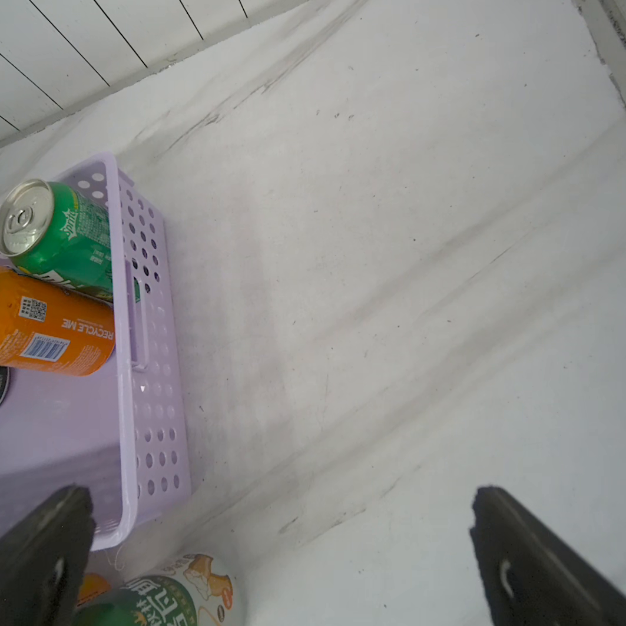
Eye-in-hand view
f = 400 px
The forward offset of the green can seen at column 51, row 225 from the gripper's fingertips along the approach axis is 19 centimeters.
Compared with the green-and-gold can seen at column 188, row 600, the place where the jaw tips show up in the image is higher.
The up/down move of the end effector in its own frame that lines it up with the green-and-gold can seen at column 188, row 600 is 16 centimeters down.
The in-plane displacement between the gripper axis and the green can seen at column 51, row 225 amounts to 16 centimeters left and 0 centimeters up.
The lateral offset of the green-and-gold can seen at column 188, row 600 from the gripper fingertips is 5 centimeters left.
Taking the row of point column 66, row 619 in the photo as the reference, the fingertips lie above it.
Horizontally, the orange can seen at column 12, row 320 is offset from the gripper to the left.
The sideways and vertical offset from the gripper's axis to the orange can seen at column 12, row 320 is 18 centimeters left and 5 centimeters down.
